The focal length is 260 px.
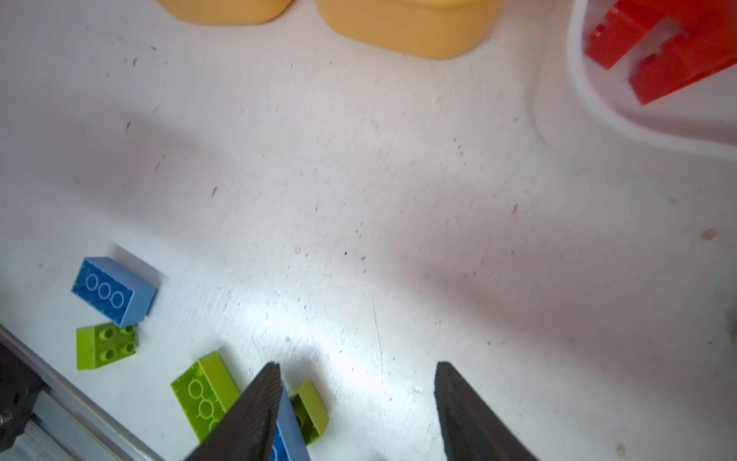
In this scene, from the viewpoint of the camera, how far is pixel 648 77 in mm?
159

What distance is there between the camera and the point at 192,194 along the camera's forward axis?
9.36 inches

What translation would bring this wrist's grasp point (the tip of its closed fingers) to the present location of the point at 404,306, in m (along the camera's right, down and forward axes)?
(0.038, 0.004, 0.098)

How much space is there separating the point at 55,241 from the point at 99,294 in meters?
0.109

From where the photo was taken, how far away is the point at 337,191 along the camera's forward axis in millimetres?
210

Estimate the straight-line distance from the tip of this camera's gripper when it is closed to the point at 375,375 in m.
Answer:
0.113

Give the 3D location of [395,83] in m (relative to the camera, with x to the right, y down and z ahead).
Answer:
(0.033, -0.108, 0.207)

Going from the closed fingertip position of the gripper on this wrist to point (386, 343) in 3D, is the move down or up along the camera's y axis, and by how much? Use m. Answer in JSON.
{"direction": "down", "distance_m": 0.030}

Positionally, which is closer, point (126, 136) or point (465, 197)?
point (465, 197)

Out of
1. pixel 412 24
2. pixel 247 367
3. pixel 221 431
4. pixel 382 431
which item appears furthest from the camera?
pixel 247 367

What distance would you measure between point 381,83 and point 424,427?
9.66 inches

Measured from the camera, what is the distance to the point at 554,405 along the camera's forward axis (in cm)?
16.9

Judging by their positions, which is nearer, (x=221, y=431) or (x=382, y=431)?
(x=221, y=431)

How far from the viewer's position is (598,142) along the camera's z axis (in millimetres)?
137

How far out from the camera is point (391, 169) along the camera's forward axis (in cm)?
20.3

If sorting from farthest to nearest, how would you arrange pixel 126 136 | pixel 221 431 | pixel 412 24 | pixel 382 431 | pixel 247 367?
pixel 126 136, pixel 247 367, pixel 382 431, pixel 412 24, pixel 221 431

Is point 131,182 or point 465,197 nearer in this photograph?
point 465,197

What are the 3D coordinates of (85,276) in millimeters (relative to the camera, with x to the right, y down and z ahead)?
(-242, 40, 232)

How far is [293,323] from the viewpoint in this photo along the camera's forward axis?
209 millimetres

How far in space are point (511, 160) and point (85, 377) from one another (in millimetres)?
415

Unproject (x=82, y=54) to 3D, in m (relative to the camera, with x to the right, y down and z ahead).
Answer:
(-0.296, -0.177, 0.280)

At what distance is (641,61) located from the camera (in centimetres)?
16.5

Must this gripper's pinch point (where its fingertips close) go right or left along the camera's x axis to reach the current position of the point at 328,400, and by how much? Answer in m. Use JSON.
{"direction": "left", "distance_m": 0.019}

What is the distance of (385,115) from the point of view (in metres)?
0.207

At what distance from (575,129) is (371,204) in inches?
5.10

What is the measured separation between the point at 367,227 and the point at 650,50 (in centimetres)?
21.6

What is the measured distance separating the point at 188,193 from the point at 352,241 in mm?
161
